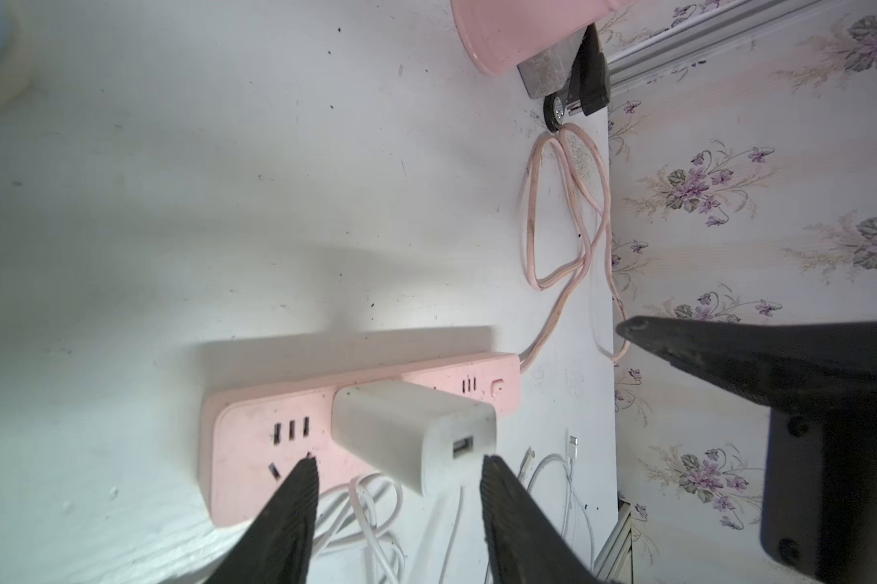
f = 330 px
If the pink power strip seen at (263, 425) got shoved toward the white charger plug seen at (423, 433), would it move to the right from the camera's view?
yes

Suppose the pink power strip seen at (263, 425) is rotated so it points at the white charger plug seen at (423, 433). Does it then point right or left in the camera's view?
right

